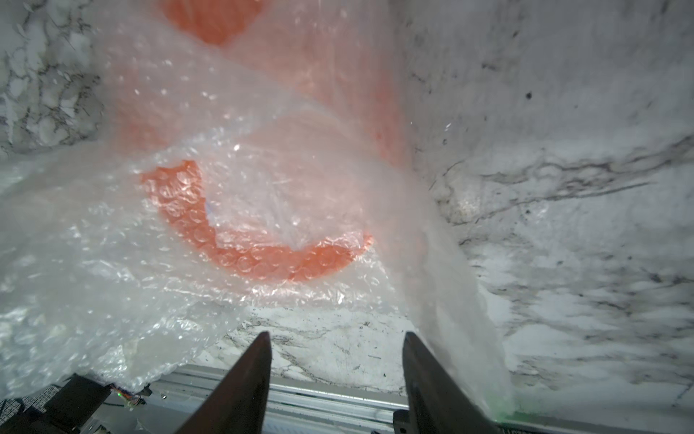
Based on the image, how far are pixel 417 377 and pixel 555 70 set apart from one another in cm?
13.0

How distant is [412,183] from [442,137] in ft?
0.09

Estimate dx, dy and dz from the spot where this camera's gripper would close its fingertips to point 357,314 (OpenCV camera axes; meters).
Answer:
(0.015, 0.030, 0.108)

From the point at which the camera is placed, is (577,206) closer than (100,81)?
Yes

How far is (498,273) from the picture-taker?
0.15 meters

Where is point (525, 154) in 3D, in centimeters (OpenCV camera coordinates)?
(9.4, -2.6, 12.2)

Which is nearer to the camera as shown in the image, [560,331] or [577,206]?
[577,206]

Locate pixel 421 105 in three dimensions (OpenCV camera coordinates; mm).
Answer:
(42, -50, 124)

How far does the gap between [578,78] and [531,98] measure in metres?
0.02

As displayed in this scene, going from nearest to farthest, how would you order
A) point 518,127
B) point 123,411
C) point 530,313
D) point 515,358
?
point 518,127 → point 530,313 → point 515,358 → point 123,411

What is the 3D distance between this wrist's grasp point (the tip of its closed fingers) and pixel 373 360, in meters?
0.16

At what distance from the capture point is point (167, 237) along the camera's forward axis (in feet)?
0.38

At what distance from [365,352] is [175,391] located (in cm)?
34.9

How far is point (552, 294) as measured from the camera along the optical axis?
0.499 ft

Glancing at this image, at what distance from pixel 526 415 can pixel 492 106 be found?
247mm

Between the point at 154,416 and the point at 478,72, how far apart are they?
693 millimetres

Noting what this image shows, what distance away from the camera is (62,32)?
0.16 metres

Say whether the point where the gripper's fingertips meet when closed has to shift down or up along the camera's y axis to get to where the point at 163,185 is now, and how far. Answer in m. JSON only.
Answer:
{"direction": "up", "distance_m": 0.060}

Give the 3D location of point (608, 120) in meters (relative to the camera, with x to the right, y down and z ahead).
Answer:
(0.121, -0.037, 0.108)

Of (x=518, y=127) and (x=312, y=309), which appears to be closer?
(x=518, y=127)

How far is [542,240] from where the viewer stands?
139 mm

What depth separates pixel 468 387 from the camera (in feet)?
0.66

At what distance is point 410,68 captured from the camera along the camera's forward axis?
0.387 feet

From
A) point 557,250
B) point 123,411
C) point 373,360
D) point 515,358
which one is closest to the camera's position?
point 557,250

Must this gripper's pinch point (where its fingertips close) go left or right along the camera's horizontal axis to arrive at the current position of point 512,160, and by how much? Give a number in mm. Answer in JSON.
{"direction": "right", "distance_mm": 89}

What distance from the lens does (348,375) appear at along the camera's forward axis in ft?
0.81

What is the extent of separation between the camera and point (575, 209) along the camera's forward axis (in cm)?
12.7
